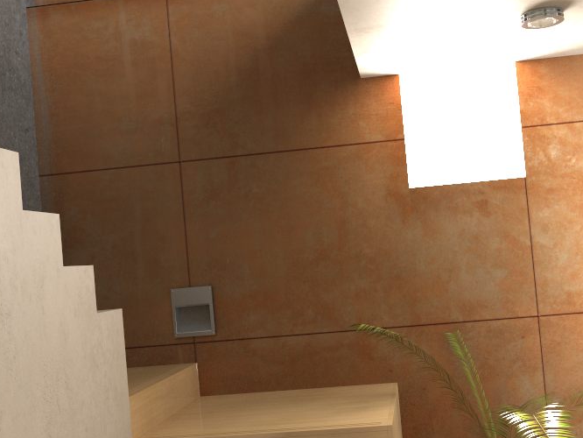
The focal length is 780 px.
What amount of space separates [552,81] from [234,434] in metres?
2.37

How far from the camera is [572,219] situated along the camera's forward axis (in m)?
3.88

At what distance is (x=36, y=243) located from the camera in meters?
2.53

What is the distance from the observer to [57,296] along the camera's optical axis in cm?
264

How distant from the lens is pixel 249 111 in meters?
4.17

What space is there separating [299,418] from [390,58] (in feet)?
5.68

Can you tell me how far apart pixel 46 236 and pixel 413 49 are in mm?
1883

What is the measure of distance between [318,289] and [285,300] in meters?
0.18

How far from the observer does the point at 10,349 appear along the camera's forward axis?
232cm

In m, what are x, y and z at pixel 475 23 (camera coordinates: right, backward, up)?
(0.77, -3.24, 0.82)

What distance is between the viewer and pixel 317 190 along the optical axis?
409 cm

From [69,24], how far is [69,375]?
7.74 ft

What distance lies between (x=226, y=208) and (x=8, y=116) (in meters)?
1.20

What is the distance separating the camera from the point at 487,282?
3.93m

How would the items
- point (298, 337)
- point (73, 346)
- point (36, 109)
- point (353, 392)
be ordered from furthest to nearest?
point (36, 109)
point (298, 337)
point (353, 392)
point (73, 346)

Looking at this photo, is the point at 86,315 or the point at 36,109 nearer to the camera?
the point at 86,315

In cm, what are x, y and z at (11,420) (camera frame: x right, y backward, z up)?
(-81, -228, -58)

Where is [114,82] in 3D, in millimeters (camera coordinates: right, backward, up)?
(-958, -4294, 737)

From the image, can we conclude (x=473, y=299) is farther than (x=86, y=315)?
Yes

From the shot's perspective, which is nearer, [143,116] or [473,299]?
[473,299]

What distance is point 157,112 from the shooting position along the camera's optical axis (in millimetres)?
4249

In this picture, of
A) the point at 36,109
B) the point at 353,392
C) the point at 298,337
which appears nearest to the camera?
the point at 353,392

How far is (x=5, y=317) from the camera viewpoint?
90.8 inches
